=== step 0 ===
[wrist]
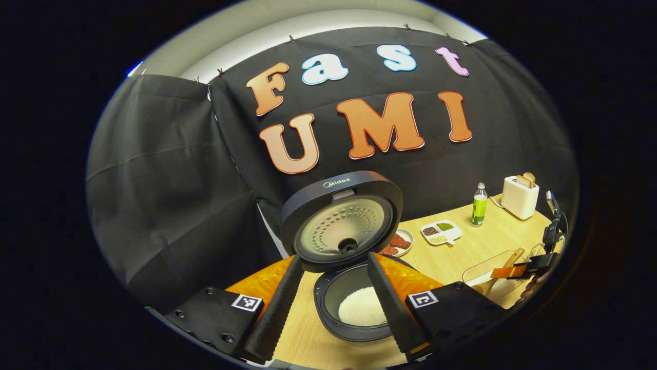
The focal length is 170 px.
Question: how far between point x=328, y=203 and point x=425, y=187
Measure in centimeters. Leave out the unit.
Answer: 68.3

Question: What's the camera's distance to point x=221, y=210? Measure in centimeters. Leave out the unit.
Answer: 71.7

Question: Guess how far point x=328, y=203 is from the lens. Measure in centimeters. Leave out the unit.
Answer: 23.4

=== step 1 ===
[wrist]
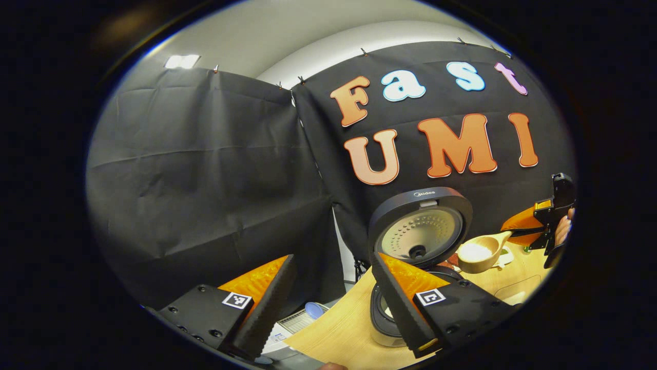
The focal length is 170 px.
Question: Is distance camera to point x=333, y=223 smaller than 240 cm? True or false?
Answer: True

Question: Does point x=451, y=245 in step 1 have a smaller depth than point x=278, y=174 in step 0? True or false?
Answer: True

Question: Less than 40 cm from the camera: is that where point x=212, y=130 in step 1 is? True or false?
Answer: False

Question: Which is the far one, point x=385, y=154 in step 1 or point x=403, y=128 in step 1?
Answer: point x=385, y=154 in step 1

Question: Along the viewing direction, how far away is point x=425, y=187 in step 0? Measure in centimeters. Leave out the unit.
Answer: 71.5

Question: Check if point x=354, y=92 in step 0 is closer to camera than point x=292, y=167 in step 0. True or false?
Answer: True

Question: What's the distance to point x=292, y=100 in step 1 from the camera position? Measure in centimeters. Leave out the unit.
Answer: 115.4

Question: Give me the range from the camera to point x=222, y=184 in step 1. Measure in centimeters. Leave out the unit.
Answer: 57.1

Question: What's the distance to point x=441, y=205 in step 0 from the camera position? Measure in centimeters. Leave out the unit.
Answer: 73.2

